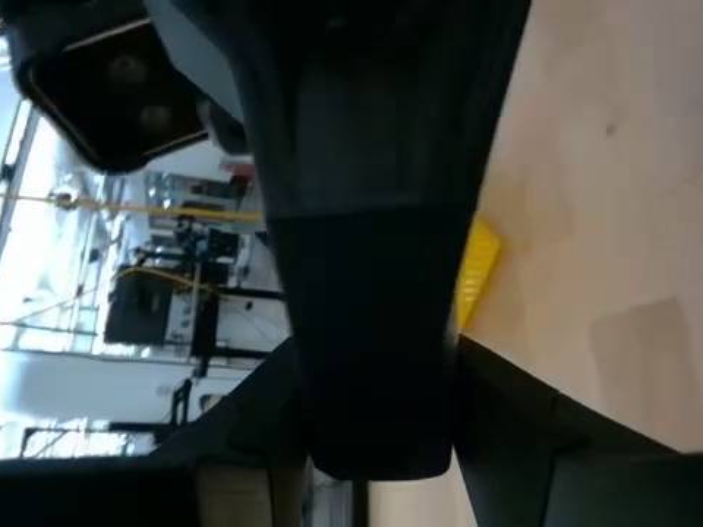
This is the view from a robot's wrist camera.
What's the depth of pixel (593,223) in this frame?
About 248 mm.
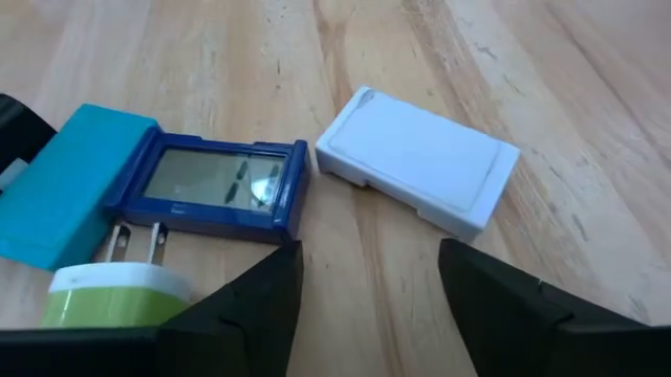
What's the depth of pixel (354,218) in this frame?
About 112 mm.
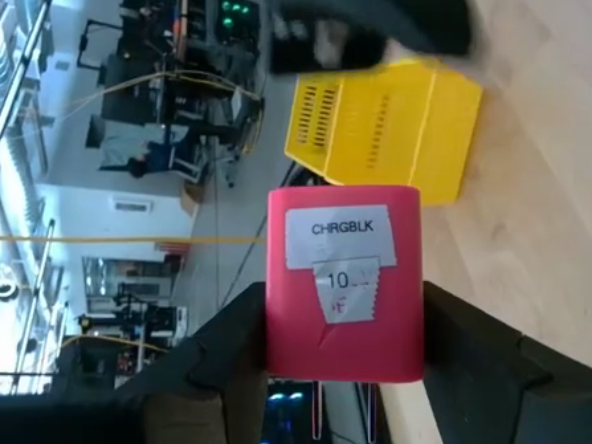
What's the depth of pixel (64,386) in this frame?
About 2756 mm.
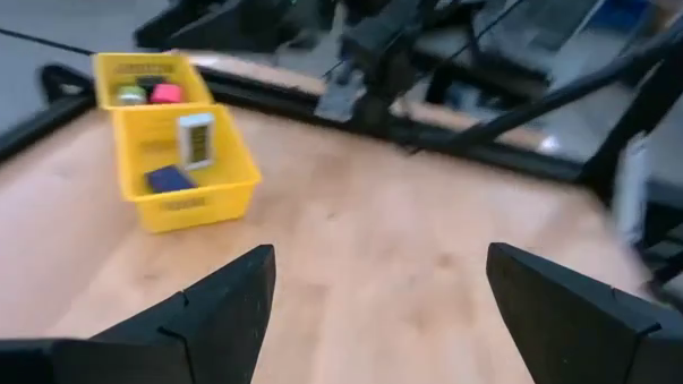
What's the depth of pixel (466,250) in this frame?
About 408 mm.
